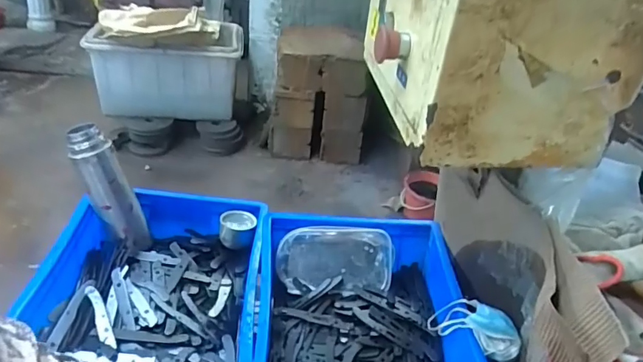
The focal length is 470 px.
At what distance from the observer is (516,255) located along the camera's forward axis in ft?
1.966

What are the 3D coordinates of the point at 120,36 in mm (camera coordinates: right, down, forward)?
(-807, -578, 1877)

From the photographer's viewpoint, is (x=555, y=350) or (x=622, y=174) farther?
(x=622, y=174)

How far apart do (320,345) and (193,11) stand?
5.142ft

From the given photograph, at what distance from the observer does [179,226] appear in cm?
85.2

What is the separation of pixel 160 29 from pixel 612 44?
1.771m

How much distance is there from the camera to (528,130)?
17.86 inches

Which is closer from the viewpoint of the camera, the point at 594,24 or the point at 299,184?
the point at 594,24

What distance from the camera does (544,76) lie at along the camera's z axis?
1.379 ft

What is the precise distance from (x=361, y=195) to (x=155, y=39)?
3.646ft

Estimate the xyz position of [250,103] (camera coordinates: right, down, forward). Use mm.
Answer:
(-390, -427, 2579)

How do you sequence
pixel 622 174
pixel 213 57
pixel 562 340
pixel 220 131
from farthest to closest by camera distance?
1. pixel 220 131
2. pixel 213 57
3. pixel 622 174
4. pixel 562 340

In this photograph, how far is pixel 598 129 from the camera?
458 mm

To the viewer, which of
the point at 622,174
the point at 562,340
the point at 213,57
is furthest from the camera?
the point at 213,57

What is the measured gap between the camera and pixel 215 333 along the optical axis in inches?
26.63

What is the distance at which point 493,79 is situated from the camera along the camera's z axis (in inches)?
16.48

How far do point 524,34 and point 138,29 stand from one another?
1.865 meters

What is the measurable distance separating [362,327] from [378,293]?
77 mm

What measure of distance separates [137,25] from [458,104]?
1.897 meters

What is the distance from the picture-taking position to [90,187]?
2.348 feet

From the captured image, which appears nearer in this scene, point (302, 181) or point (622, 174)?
point (622, 174)

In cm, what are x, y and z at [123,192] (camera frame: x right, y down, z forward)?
(-31.3, 1.8, 73.9)

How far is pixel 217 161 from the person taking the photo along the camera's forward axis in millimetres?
2277
